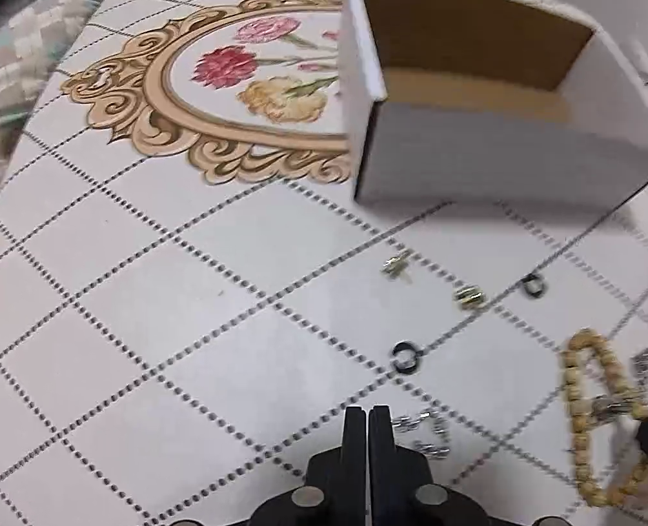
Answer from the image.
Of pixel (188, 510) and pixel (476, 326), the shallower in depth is pixel (188, 510).
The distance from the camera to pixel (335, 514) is 6.7 centimetres.
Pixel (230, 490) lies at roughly 14.2 centimetres from the camera.
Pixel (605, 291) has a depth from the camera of 18.7 centimetres.
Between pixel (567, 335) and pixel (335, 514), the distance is 16.6 centimetres.
